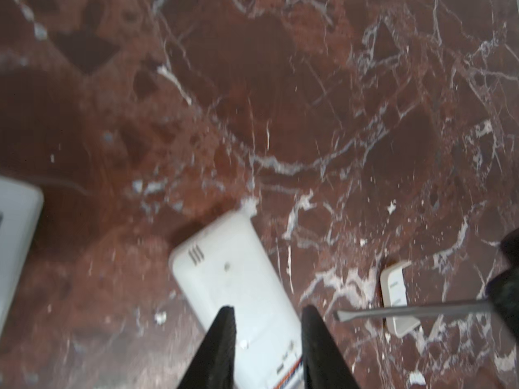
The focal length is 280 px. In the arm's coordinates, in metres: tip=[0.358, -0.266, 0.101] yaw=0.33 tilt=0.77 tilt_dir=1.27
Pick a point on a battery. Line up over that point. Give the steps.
Battery: pixel (282, 387)
Going straight down, the gripper lands at: (200, 276)
Offset right in the image ~ 0.059 m
Offset up in the image ~ -0.074 m
Image right, in the arm's axes = (cos(yaw), sin(yaw)) = (cos(0.33), sin(0.33)) = (0.946, 0.324)
Image up, in the arm's axes = (-sin(yaw), cos(yaw)) = (-0.324, 0.946)
Move = offset right * image right + offset up * image up = 0.059 * (0.946, 0.324) + (-0.074) * (-0.324, 0.946) = (0.080, -0.051) m
New position = tip + move = (0.358, -0.266) + (0.080, -0.051) = (0.438, -0.317) m
Distance to move = sqrt(0.080**2 + (-0.051)**2) = 0.095 m
Lined up already (within 0.02 m)? 0.095 >= 0.02, so no
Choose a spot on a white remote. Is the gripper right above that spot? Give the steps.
White remote: pixel (235, 274)
Going straight down, the gripper lands at: (200, 276)
Offset right in the image ~ 0.022 m
Offset up in the image ~ -0.001 m
Image right, in the arm's axes = (cos(yaw), sin(yaw)) = (cos(0.33), sin(0.33)) = (0.946, 0.324)
Image up, in the arm's axes = (-sin(yaw), cos(yaw)) = (-0.324, 0.946)
Move = offset right * image right + offset up * image up = 0.022 * (0.946, 0.324) + (-0.001) * (-0.324, 0.946) = (0.021, 0.006) m
New position = tip + move = (0.358, -0.266) + (0.021, 0.006) = (0.379, -0.260) m
Distance to move = sqrt(0.021**2 + 0.006**2) = 0.022 m
Lined up (within 0.02 m)? 0.022 >= 0.02, so no
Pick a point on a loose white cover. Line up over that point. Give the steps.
Loose white cover: pixel (393, 286)
Going straight down, the gripper lands at: (200, 276)
Offset right in the image ~ 0.186 m
Offset up in the image ~ -0.033 m
Image right, in the arm's axes = (cos(yaw), sin(yaw)) = (cos(0.33), sin(0.33)) = (0.946, 0.324)
Image up, in the arm's axes = (-sin(yaw), cos(yaw)) = (-0.324, 0.946)
Move = offset right * image right + offset up * image up = 0.186 * (0.946, 0.324) + (-0.033) * (-0.324, 0.946) = (0.187, 0.029) m
New position = tip + move = (0.358, -0.266) + (0.187, 0.029) = (0.545, -0.237) m
Distance to move = sqrt(0.187**2 + 0.029**2) = 0.189 m
Lined up already (within 0.02 m)? 0.189 >= 0.02, so no
